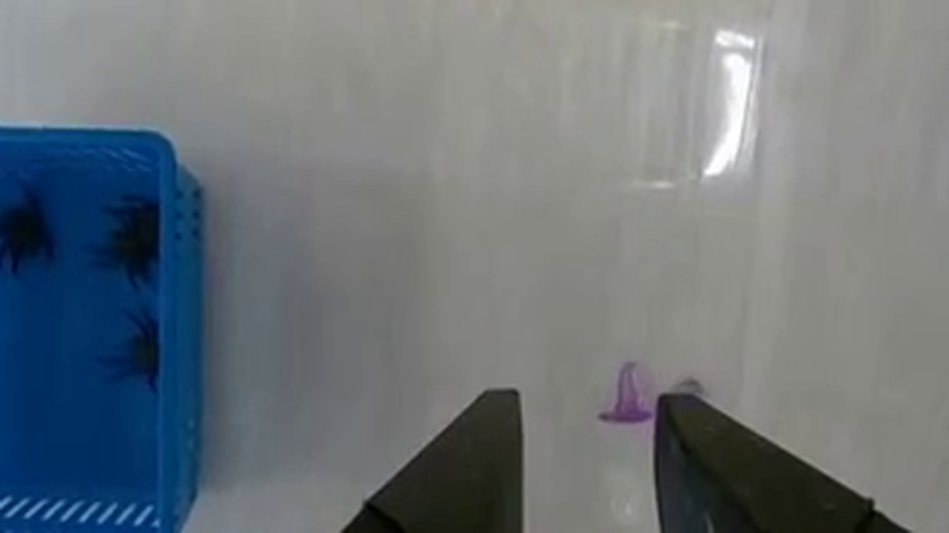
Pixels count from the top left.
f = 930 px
Sideways adjustment for the blue basket at <21, 403>?

left by 19.8 centimetres

Range to the blue basket at <21, 403>?

roughly 35.4 centimetres

